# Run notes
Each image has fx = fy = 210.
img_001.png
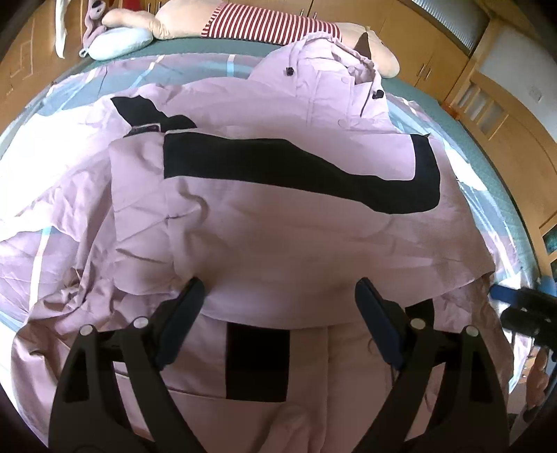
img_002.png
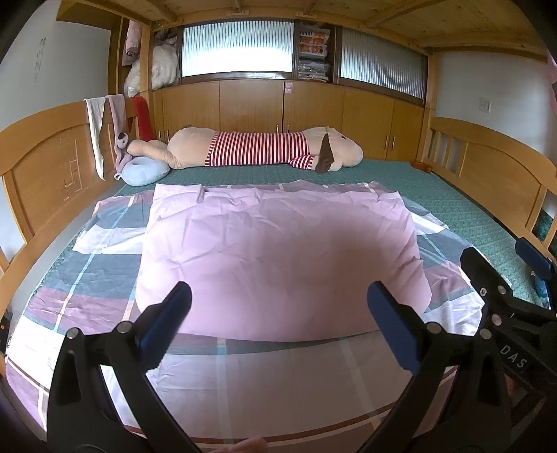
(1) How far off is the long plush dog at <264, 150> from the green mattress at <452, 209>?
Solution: 98.6 centimetres
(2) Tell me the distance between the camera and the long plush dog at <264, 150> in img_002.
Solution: 104.8 centimetres
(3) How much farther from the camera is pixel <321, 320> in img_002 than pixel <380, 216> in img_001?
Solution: 12.0 centimetres
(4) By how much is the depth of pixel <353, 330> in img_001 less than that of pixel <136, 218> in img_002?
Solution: 47.1 centimetres
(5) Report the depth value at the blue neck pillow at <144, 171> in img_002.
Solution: 81.9 centimetres
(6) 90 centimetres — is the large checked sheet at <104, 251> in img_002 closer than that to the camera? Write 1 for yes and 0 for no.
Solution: 1
